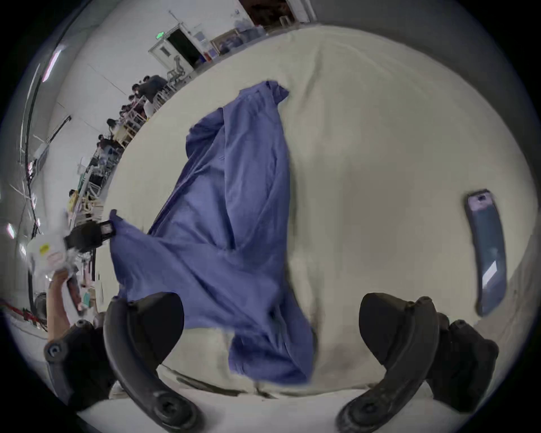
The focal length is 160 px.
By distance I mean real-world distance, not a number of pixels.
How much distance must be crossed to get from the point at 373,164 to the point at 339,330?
0.623 ft

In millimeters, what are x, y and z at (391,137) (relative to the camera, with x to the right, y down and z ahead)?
(165, -108, 160)

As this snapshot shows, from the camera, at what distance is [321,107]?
0.729 ft

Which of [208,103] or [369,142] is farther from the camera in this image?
[208,103]

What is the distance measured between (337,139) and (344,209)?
0.104 m

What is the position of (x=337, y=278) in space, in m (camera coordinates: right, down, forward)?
(0.068, 0.062, 0.145)

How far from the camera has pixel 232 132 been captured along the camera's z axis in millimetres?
238

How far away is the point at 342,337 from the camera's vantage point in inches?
4.80

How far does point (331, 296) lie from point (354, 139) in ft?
0.647

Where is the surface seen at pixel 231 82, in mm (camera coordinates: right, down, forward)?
(-135, -467, 419)

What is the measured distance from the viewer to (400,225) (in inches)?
5.20

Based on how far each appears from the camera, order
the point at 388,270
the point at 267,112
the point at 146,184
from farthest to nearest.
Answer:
the point at 146,184
the point at 267,112
the point at 388,270

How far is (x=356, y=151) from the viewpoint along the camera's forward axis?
0.579 feet

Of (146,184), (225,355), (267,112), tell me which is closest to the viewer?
(225,355)

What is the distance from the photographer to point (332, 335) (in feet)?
0.414

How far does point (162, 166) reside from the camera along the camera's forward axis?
0.384 meters

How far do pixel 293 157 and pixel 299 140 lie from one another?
32 millimetres

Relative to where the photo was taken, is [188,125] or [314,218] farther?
[188,125]

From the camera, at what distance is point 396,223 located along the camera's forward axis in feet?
0.442

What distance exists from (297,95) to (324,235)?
276 mm

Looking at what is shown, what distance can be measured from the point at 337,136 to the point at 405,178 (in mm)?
107

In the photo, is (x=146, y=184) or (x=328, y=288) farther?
(x=146, y=184)

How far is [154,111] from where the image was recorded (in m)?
3.032
